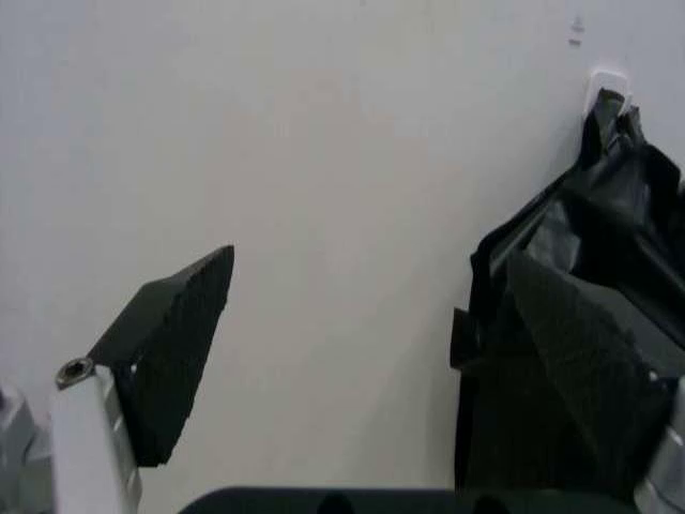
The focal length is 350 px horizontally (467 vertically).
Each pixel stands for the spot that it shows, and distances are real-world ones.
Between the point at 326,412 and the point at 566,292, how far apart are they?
16.52 inches

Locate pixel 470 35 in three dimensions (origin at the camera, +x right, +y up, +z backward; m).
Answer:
(0.160, 0.209, -0.429)

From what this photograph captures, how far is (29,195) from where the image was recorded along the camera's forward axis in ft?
1.363

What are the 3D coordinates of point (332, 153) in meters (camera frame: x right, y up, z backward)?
(-0.011, 0.101, -0.436)

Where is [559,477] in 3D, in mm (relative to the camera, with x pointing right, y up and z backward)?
(285, -212, -452)

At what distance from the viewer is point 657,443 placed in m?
0.071

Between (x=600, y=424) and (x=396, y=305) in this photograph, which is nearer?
(x=600, y=424)

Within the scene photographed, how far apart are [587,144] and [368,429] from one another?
15.64 inches

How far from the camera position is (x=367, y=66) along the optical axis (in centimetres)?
42.6

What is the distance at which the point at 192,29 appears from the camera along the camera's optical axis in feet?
1.334

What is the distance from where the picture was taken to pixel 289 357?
0.465 meters

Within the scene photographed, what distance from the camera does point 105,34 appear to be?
1.312ft

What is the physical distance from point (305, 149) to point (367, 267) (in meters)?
0.138

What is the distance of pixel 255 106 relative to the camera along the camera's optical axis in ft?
1.387

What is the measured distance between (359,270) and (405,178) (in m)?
0.107

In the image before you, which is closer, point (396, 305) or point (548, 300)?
point (548, 300)

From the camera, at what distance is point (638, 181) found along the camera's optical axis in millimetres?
394

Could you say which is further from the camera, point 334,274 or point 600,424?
point 334,274

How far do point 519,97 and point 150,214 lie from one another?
1.574ft

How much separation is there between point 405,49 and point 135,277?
40.0cm

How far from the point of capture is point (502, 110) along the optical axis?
44.3cm
